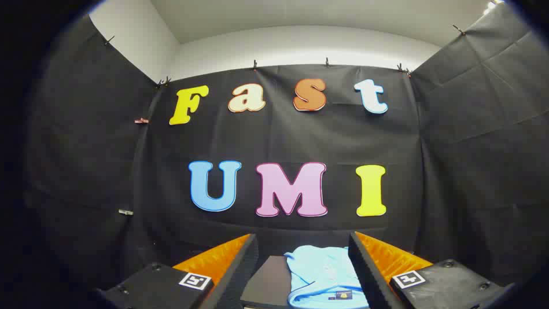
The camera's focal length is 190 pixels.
Checking: how far is the dark lid at (269, 287) from pixel (169, 113), in cm?

132.2 centimetres

Based on this photo, what's the distance between pixel (413, 212) and pixel (328, 128), in cm?

71.1 centimetres

Not the pixel distance, the real one: how far is pixel (197, 83) from pixel (207, 237), in cm?

117.5 centimetres

Is pixel (207, 237) further back in the scene than pixel (169, 113)?

nope

Report the point-to-point distance between pixel (280, 236) and pixel (338, 242). Give it in cm.

28.1 centimetres

From where this photo was taken, how far away is pixel (338, 242), in cm?

77.9 centimetres

Estimate the camera's range to the dark lid at (269, 287). Give it in cm.

32.1 centimetres

How far is pixel (413, 212) from me, looking through this camera, in cm?

76.1 centimetres

